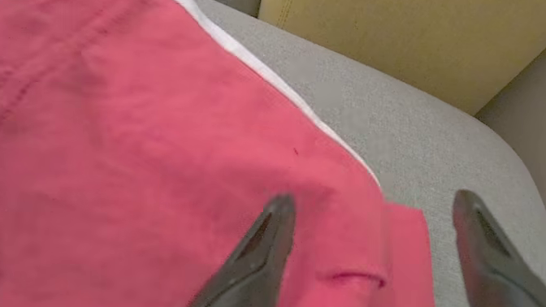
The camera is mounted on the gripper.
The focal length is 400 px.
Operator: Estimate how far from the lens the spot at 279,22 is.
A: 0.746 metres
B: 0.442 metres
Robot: B
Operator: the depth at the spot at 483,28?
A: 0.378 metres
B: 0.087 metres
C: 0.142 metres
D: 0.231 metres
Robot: A
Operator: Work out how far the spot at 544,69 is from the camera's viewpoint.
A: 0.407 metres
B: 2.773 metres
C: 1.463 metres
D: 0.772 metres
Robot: A
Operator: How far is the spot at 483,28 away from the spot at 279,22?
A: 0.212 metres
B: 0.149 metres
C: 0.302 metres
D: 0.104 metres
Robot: A
